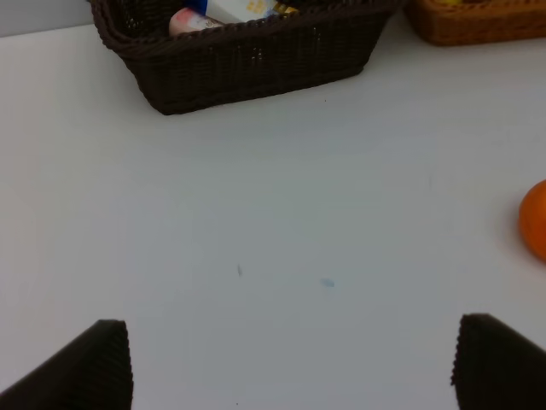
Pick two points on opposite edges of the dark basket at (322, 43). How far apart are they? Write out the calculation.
Real size ≈ 25.4 cm
Opposite edges: (120, 57), (368, 57)
Size in pixels = 368 − 120 = 248 px
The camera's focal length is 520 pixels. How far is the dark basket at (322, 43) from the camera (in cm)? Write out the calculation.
Depth = focal length × real size / size in pixels = 520 × 25.4 / 248 = 53.3 cm
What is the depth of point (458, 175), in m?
0.494
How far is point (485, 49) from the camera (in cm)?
60.6
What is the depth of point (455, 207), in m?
0.472
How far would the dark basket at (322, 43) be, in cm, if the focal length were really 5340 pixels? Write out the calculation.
Depth = focal length × real size / size in pixels = 5340 × 25.4 / 248 = 546.9 cm
